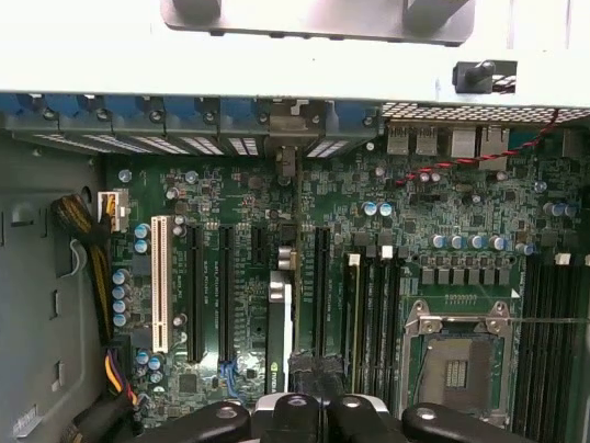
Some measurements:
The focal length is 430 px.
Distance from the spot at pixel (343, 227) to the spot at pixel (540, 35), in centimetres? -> 19.1 centimetres
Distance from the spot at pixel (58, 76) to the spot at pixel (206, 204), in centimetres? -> 15.7 centimetres
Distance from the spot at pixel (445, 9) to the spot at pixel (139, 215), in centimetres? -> 23.3 centimetres
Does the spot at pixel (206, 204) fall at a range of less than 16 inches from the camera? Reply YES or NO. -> YES
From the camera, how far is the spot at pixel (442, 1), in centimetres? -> 26.6 centimetres
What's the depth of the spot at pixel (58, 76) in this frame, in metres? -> 0.124 metres
